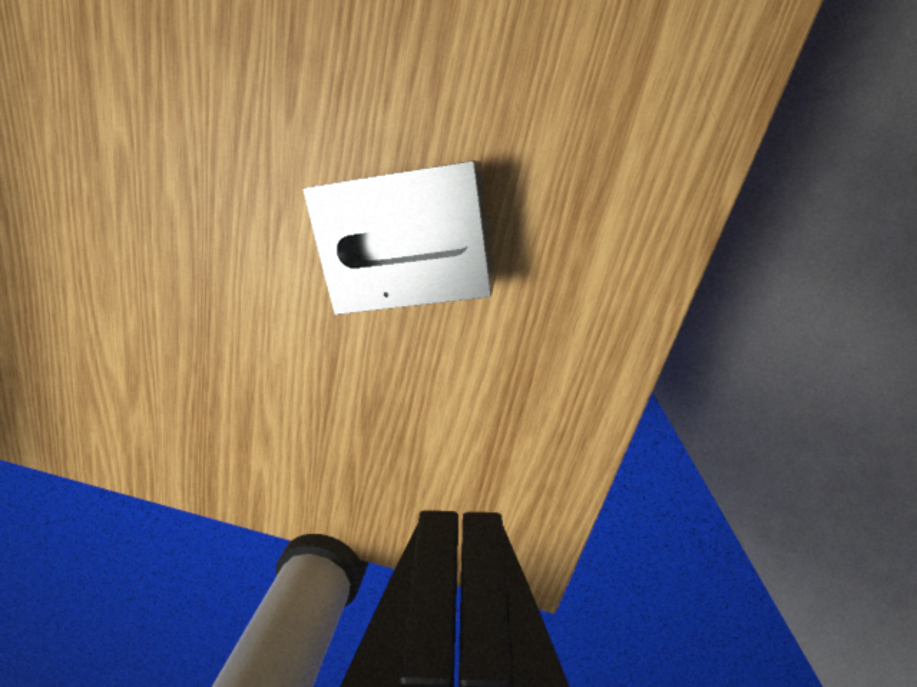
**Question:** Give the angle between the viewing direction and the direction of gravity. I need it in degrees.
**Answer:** 22°

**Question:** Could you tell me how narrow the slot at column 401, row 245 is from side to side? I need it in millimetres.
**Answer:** 24 mm

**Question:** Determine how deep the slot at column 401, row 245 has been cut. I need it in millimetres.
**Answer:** 31 mm

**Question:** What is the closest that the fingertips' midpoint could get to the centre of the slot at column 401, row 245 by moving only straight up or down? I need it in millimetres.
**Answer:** 71 mm

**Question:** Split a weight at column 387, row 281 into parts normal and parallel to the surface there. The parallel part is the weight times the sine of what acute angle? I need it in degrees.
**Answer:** 0°

